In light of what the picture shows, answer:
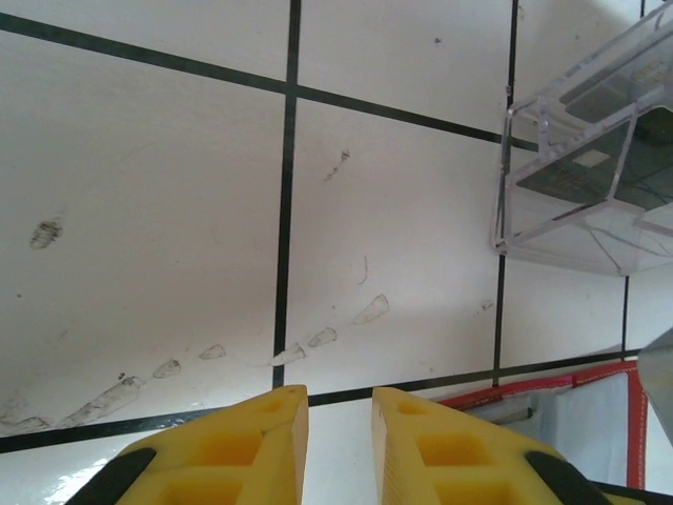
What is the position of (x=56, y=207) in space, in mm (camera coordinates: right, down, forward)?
(-69, -12, 103)

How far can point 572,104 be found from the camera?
6.57 inches

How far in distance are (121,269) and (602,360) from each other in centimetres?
23.0

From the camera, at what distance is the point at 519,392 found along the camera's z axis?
0.184m

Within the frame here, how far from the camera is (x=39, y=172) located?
3.96 inches

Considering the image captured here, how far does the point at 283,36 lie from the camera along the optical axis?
129 mm

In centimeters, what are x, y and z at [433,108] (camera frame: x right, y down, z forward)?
(3.8, -5.5, 15.7)

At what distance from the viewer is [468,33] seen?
164 mm

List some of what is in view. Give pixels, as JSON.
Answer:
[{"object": "clear box", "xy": [589, 179]}]

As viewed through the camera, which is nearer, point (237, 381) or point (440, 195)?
point (237, 381)

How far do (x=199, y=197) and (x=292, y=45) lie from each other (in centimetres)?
5.7

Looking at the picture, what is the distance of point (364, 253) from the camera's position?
145mm

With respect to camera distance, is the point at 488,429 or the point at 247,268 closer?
the point at 488,429

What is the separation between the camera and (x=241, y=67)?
0.123 m

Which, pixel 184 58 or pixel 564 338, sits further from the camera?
pixel 564 338

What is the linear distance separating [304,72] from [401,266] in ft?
0.244

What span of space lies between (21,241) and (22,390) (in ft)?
0.120

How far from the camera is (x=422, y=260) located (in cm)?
15.7
